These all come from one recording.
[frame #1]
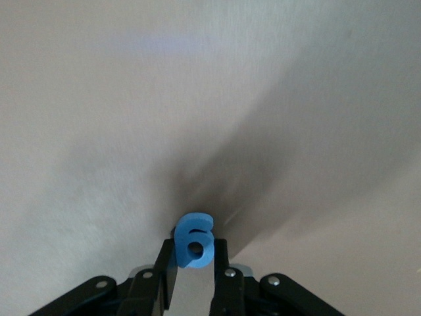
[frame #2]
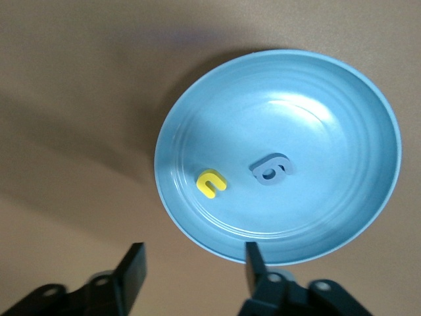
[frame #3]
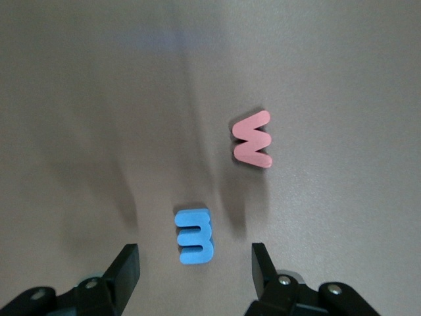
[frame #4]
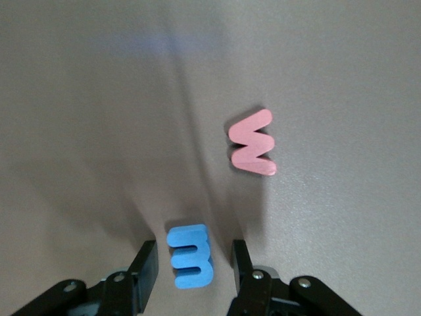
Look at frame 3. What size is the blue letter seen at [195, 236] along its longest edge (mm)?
I'd guess 39 mm.
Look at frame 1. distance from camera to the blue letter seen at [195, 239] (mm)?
About 149 mm from the camera.
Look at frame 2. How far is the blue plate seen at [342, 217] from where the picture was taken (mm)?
Somewhere near 234 mm.
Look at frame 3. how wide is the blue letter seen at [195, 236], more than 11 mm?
yep
